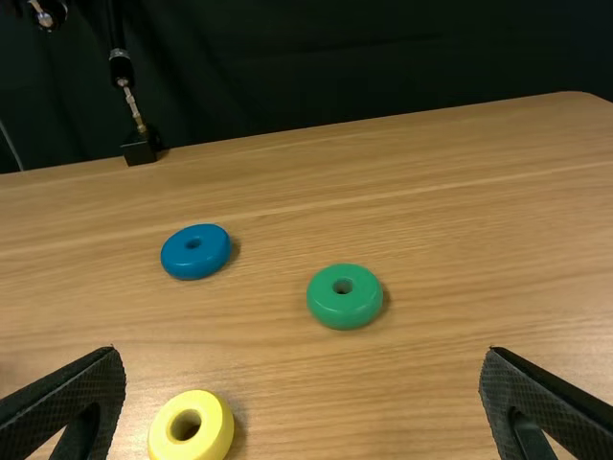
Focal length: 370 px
how far away is the spot at column 337, row 394 from the camera in this shot
(in centimeters)
Answer: 23.7 cm
In this image, which is closer: the spot at column 255, row 361 or the spot at column 429, row 163?
Answer: the spot at column 255, row 361
What's the z-distance of the spot at column 313, row 407 from the camera in centimeters?
Answer: 23.2 cm
Give me the direct distance from the spot at column 377, row 199 to the spot at column 313, row 407. (in centimeters)
Answer: 24.3 cm
